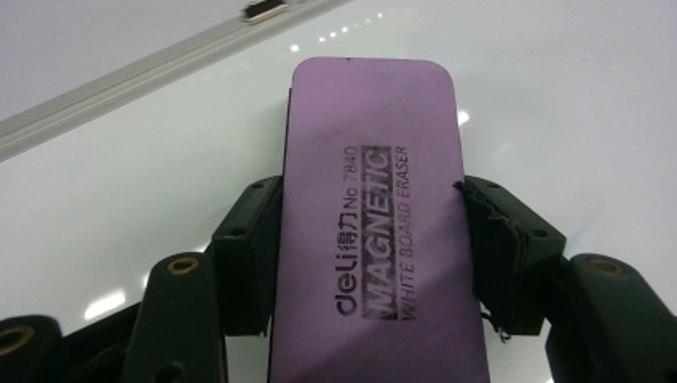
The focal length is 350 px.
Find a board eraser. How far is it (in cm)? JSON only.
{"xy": [377, 323], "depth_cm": 7.3}
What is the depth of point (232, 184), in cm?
12.7
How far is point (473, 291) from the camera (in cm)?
7.7
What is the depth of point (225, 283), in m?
0.068
